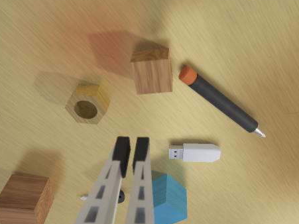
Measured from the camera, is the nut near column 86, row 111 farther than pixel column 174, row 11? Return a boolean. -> True
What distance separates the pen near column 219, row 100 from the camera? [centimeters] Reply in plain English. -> The depth of the pen near column 219, row 100 is 18.7 cm.
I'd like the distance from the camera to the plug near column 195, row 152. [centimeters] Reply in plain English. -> The plug near column 195, row 152 appears at a camera distance of 22.3 cm.
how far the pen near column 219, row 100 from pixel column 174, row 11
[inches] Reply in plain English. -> The real-world distance between the pen near column 219, row 100 and pixel column 174, row 11 is approximately 2.6 in.
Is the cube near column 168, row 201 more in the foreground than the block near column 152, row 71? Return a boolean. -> False
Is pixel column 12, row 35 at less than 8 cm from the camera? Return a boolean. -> False
